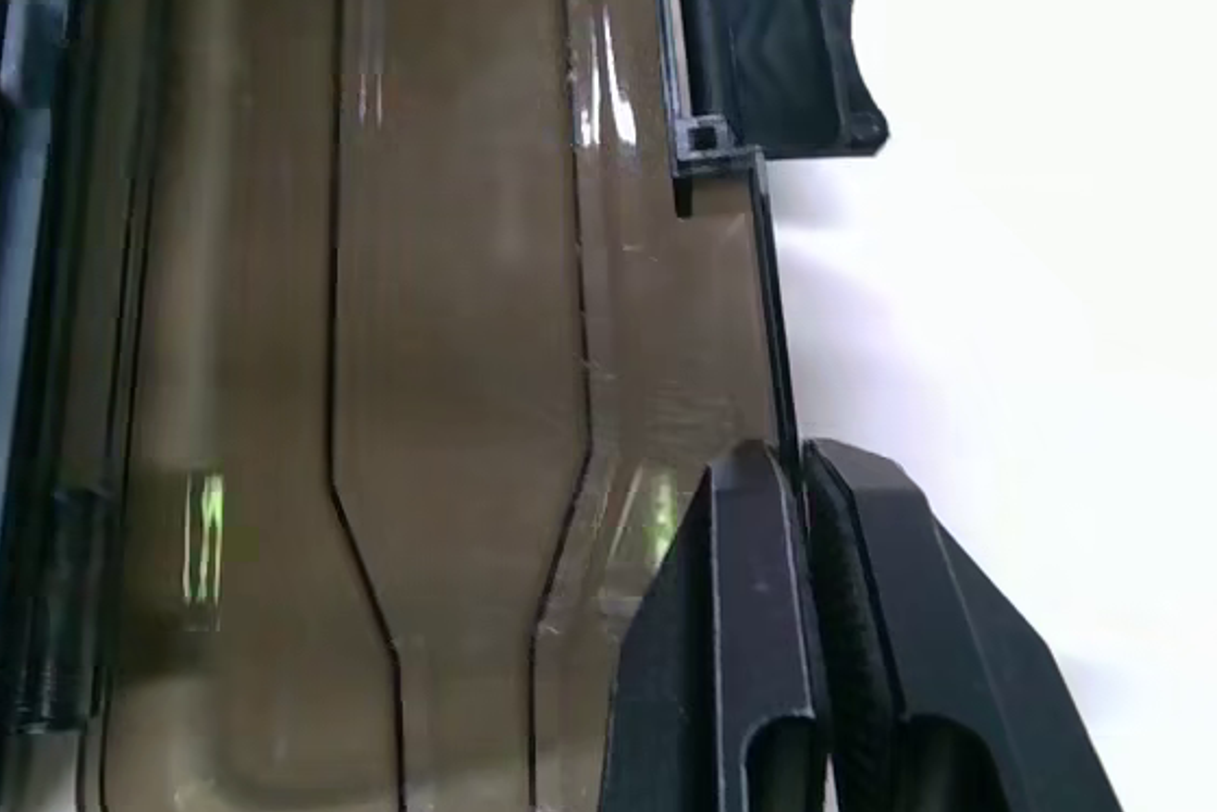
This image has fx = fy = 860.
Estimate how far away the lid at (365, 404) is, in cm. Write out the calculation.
Actual span ≈ 10.3 cm
Endpoints: (26, 402), (788, 407)
Apparent span = √((788 - 26)² + (407 - 402)²) = 762 px
Depth = focal length · actual span / apparent span = 860 · 10.3 / 762 = 11.6 cm
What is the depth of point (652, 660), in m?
0.066
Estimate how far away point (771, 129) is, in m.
0.114
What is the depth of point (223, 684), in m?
0.111
